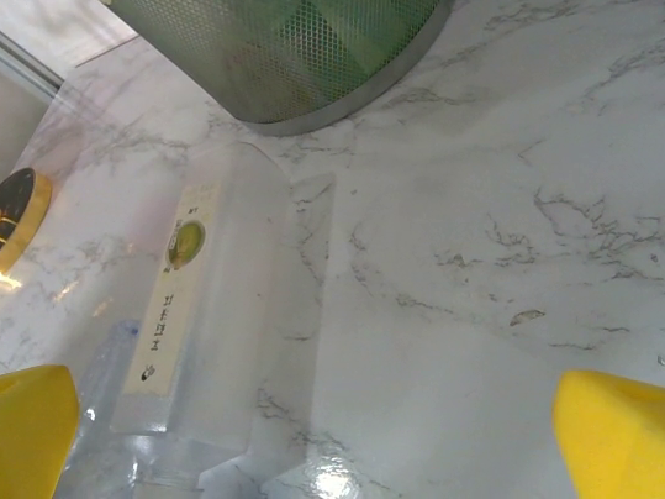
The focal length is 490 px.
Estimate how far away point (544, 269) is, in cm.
21.4
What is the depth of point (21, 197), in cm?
55.4
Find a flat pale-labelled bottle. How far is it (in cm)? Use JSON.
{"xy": [201, 326], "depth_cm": 24.5}
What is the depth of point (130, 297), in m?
0.376
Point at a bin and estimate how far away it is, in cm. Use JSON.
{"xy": [288, 17], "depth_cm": 27.5}
